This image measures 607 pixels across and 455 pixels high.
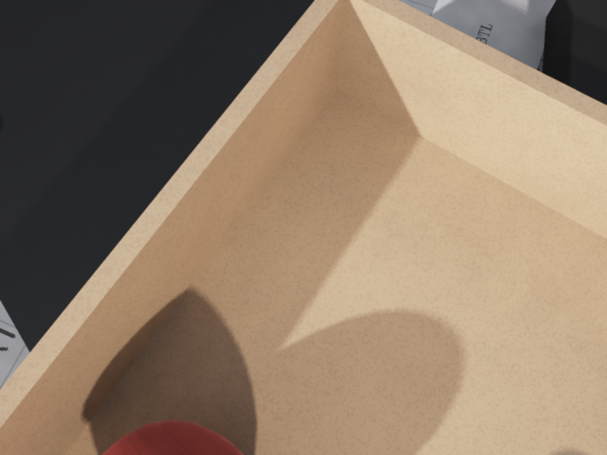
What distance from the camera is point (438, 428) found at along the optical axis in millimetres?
240

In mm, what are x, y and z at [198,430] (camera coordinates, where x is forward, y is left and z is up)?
(199, 38, -74)

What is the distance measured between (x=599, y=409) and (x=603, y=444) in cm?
1.4

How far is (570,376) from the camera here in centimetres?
24.7

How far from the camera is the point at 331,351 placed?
0.826ft

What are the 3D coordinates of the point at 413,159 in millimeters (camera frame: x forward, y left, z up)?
(284, -57, 35)

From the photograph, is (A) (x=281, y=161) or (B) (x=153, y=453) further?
(A) (x=281, y=161)

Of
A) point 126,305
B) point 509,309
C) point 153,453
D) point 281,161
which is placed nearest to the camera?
point 153,453

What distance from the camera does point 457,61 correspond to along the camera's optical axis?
0.741ft

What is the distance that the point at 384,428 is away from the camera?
0.24 meters

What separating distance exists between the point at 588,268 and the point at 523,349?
0.173ft

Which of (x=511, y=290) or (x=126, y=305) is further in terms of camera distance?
(x=511, y=290)

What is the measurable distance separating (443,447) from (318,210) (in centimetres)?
12.3

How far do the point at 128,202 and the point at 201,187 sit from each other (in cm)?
8.7

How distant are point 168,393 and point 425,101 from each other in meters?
0.18

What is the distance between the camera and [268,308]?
25.9cm

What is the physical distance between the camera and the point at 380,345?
0.828 ft

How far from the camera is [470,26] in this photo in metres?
0.32

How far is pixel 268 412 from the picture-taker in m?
0.24

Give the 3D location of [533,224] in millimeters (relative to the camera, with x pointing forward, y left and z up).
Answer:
(271, -114, 1)

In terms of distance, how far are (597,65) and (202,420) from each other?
248 millimetres

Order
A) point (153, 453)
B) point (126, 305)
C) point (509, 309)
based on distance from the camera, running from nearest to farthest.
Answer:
1. point (153, 453)
2. point (126, 305)
3. point (509, 309)

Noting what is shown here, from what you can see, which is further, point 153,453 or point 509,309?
point 509,309
